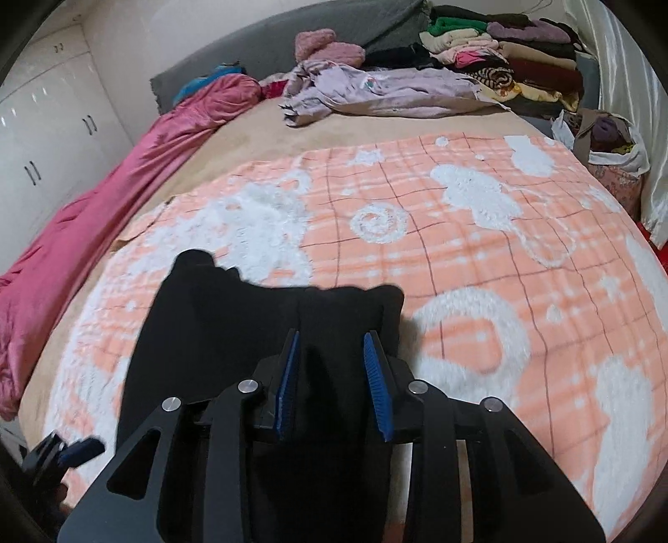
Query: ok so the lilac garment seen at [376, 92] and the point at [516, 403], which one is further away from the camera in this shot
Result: The lilac garment seen at [376, 92].
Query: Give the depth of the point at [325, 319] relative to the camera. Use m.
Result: 0.152 m.
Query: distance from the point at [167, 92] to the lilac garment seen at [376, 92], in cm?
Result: 194.2 cm.
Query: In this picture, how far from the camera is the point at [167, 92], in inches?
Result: 53.0 in.
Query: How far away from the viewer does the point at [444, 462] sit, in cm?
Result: 4.4 cm.
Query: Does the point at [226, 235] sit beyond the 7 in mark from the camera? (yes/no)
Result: Yes.
